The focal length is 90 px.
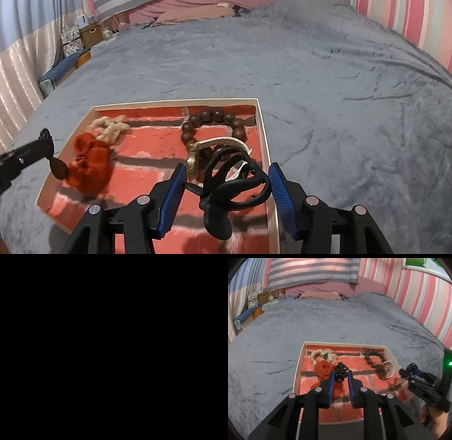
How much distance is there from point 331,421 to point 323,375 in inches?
4.24

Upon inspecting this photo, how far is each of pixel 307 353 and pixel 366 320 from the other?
528mm

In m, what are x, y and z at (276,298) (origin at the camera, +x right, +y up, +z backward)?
(-1.305, 1.040, -1.199)

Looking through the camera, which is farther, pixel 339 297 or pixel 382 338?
pixel 339 297

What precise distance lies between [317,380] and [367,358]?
0.607 ft

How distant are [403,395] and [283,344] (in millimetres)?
485

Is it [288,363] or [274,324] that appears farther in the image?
[274,324]

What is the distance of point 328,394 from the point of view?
72 mm

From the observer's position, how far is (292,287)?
111.8 cm

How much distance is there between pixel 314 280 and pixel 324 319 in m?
1.227

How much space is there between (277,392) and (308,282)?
64.76 inches

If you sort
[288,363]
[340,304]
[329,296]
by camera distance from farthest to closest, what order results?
[329,296] → [340,304] → [288,363]

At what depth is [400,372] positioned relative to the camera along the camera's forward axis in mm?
180

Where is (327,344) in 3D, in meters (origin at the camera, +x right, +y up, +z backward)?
(-0.041, 0.015, -0.296)

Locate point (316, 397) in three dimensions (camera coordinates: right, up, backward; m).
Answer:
(-0.020, -0.042, -0.065)

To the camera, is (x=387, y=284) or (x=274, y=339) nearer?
(x=274, y=339)

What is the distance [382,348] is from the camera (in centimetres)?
34.4

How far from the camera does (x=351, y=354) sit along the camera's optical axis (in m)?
0.318

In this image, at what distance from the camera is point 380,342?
0.429 metres

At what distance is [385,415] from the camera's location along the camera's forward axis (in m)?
0.050

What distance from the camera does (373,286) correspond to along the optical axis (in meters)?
1.341

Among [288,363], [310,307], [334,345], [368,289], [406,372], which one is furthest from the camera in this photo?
[368,289]

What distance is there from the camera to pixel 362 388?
0.077 meters
